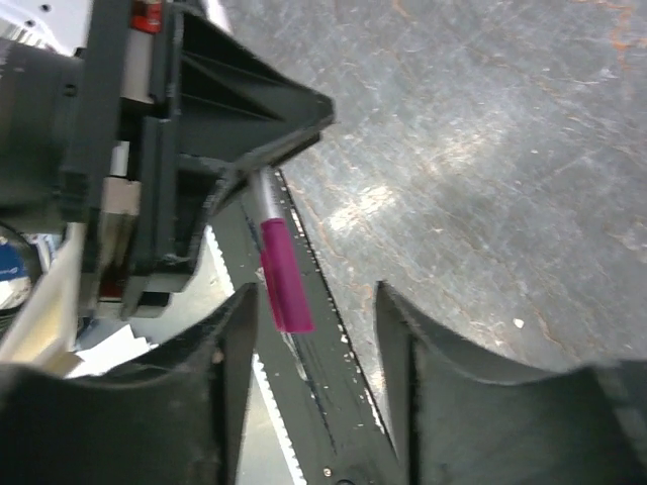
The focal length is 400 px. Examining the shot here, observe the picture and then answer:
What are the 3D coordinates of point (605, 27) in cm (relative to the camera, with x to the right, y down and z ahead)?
(20.5, -15.6, 28.3)

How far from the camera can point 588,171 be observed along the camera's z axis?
0.289 m

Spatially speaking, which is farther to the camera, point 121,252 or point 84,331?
point 84,331

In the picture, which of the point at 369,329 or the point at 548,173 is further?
the point at 369,329

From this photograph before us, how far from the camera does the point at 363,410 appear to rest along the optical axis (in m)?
0.385

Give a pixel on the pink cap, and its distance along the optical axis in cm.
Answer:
(283, 274), 14.8 cm

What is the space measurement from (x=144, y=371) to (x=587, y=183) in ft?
1.061

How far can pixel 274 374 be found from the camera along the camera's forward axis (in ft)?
1.433

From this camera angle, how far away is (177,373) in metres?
0.074

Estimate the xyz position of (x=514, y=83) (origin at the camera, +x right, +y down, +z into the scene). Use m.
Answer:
(0.154, -0.128, 0.314)

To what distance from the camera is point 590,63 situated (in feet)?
0.943

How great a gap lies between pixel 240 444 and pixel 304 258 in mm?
308

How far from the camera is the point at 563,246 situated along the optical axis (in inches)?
11.77

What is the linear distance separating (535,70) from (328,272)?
250mm

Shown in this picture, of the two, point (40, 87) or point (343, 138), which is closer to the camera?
point (40, 87)

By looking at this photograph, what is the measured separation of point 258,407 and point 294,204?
236 millimetres

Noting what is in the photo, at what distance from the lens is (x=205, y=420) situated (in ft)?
0.268

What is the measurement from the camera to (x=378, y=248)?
37.5cm
